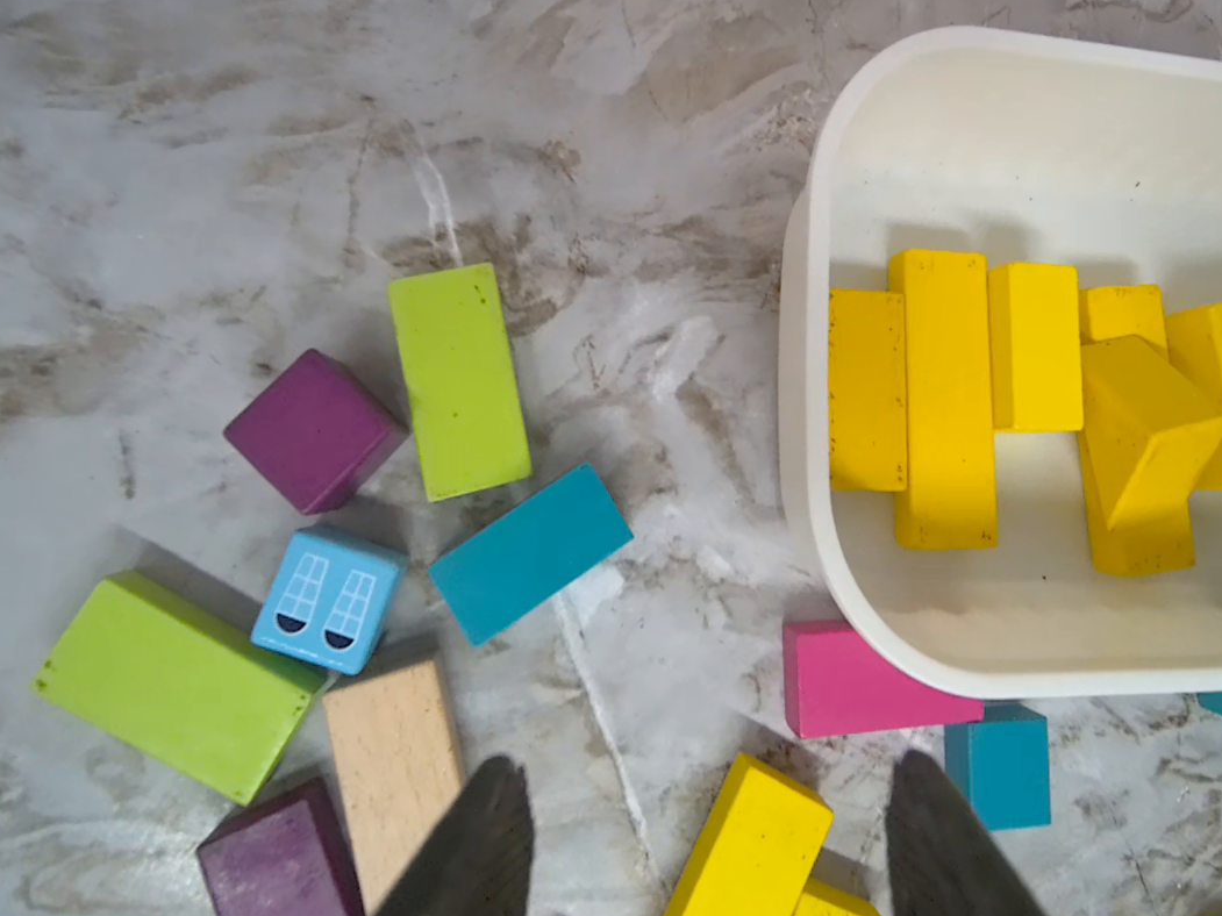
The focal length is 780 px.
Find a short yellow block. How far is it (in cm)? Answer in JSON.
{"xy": [1031, 290], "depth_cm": 24.2}
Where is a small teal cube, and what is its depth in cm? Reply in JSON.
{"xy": [326, 605], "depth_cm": 20.2}
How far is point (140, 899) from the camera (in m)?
0.202
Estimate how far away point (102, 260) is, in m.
0.218
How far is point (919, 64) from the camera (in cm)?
20.7
